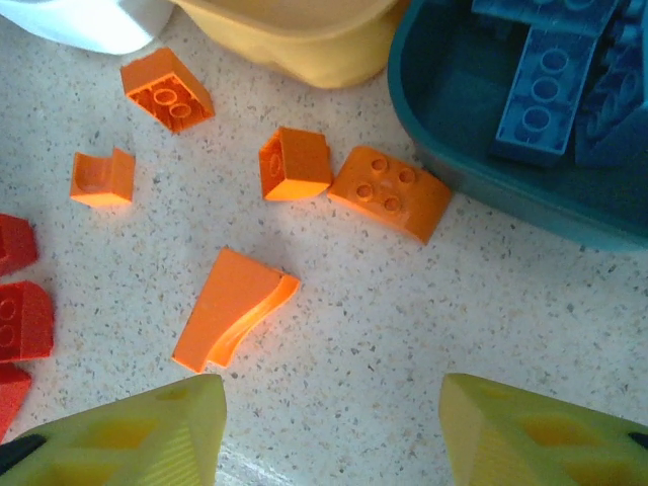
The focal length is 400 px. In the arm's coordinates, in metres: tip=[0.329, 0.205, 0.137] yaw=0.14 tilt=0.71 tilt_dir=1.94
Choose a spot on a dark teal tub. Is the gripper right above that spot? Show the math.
Dark teal tub: at (451, 70)
Going straight down, the gripper lands at: (376, 364)
Offset right in the image ≈ 0.051 m
Offset up in the image ≈ 0.162 m
Image right, in the arm's axes = (cos(yaw), sin(yaw)) = (cos(0.14), sin(0.14)) = (0.990, 0.140)
Image up, in the arm's axes = (-sin(yaw), cos(yaw)) = (-0.140, 0.990)
Move = offset right × image right + offset up × image up = 0.051 × (0.990, 0.140) + 0.162 × (-0.140, 0.990) = (0.028, 0.168) m
Target = tip + move = (0.329, 0.205) + (0.028, 0.168) = (0.357, 0.373) m
Distance to move = √(0.028² + 0.168²) = 0.170 m
Lined up (within 0.02 m)? 0.170 ≥ 0.02, so no
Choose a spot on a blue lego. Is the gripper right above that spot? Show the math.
Blue lego: at (545, 91)
Going straight down, the gripper lands at: (376, 364)
Offset right in the image ≈ 0.091 m
Offset up in the image ≈ 0.132 m
Image right, in the arm's axes = (cos(yaw), sin(yaw)) = (cos(0.14), sin(0.14)) = (0.990, 0.140)
Image up, in the arm's axes = (-sin(yaw), cos(yaw)) = (-0.140, 0.990)
Move = offset right × image right + offset up × image up = 0.091 × (0.990, 0.140) + 0.132 × (-0.140, 0.990) = (0.072, 0.143) m
Target = tip + move = (0.329, 0.205) + (0.072, 0.143) = (0.401, 0.348) m
Distance to move = √(0.072² + 0.143²) = 0.160 m
Lined up (within 0.02 m)? 0.160 ≥ 0.02, so no
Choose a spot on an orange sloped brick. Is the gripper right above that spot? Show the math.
Orange sloped brick: at (244, 291)
Going straight down, the gripper lands at: (376, 364)
Offset right in the image ≈ -0.062 m
Offset up in the image ≈ 0.038 m
Image right, in the arm's axes = (cos(yaw), sin(yaw)) = (cos(0.14), sin(0.14)) = (0.990, 0.140)
Image up, in the arm's axes = (-sin(yaw), cos(yaw)) = (-0.140, 0.990)
Move = offset right × image right + offset up × image up = -0.062 × (0.990, 0.140) + 0.038 × (-0.140, 0.990) = (-0.067, 0.029) m
Target = tip + move = (0.329, 0.205) + (-0.067, 0.029) = (0.262, 0.234) m
Distance to move = √((-0.067)² + 0.029²) = 0.073 m
Lined up (within 0.02 m)? 0.073 ≥ 0.02, so no
